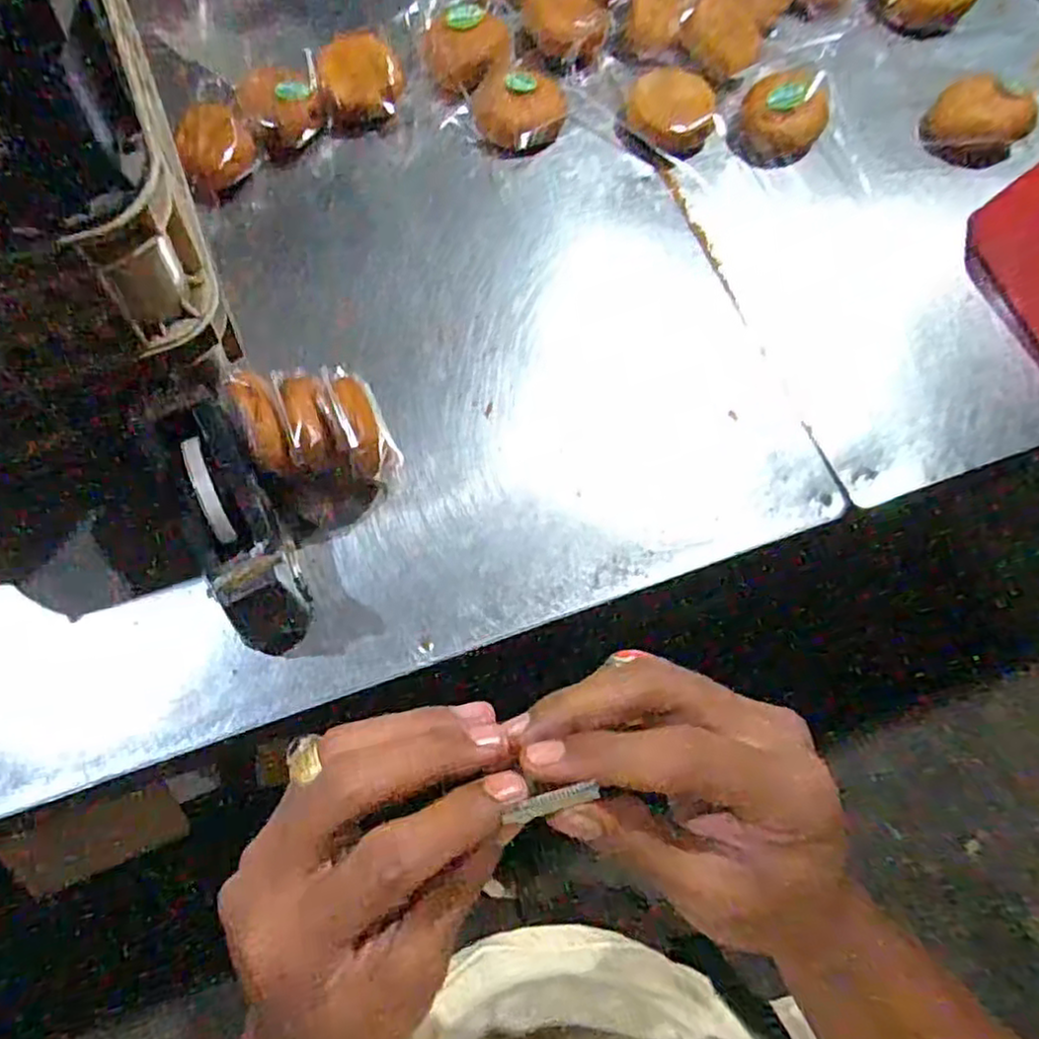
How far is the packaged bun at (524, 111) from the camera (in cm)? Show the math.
Opposite edges: (470, 110), (567, 110)
Real size ≈ 10.4 cm
Apparent size = 567 - 470 = 97 px
Focal length ≈ 710 px
Depth = focal length * real size / apparent size = 710 * 10.4 / 97 = 76.1 cm
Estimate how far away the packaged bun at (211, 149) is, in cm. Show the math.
Opposite edges: (216, 101), (216, 197)
Real size ≈ 9.9 cm
Apparent size = 197 - 101 = 96 px
Depth = focal length * real size / apparent size = 710 * 9.9 / 96 = 73.2 cm
